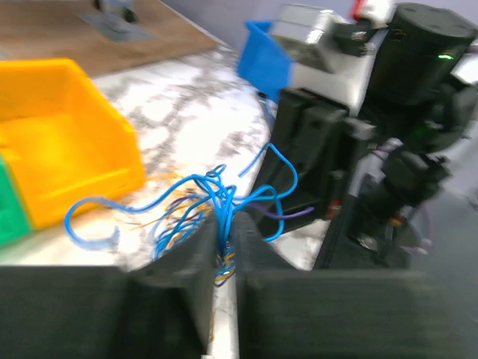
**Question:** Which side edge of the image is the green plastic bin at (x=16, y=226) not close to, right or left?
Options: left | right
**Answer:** right

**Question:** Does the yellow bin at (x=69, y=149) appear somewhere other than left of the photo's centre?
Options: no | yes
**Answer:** no

